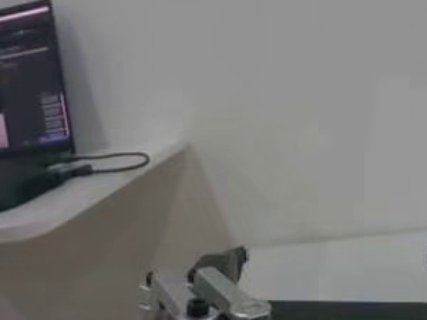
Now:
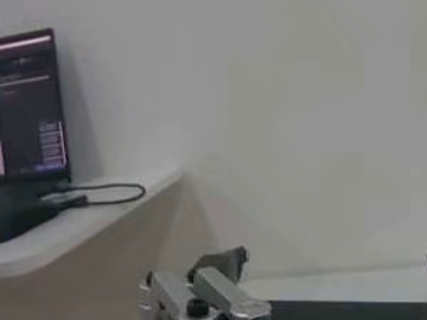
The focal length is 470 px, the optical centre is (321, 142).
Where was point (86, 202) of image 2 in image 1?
[90, 171]
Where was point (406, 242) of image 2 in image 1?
[409, 207]
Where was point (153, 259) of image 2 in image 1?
[158, 229]
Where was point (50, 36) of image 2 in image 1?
[48, 7]
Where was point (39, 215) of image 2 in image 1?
[44, 183]
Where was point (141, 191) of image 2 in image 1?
[145, 159]
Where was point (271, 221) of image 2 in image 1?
[274, 188]
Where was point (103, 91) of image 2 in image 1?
[103, 62]
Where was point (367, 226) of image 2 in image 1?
[371, 192]
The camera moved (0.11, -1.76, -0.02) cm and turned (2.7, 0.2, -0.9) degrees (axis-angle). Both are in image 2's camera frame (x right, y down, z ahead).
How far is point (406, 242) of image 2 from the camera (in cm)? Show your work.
Same point in image 1: (409, 207)
Lens distortion: small
With the camera's turn undone = (409, 207) rotated by (-2.7, -0.2, 0.9) degrees = (407, 231)
Shift in y = 231 − 242 = -11 px
Pixels from centre = 231 − 142 = 89 px
Depth = (focal length × move down − pixels from centre × move ahead) ÷ shift = (470 × (-1.76) − 89 × (-0.02)) ÷ (-11) = (-827.2 − (-1.78)) ÷ (-11) = -825.42 ÷ (-11) = 75.0 cm
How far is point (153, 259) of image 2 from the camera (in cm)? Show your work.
Same point in image 1: (158, 229)
Lens distortion: small
With the camera's turn undone = (158, 229) rotated by (-2.7, -0.2, 0.9) degrees = (153, 250)
Shift in y = 250 − 259 = -9 px, too small to triangulate
Depth ≈ 81.9 cm
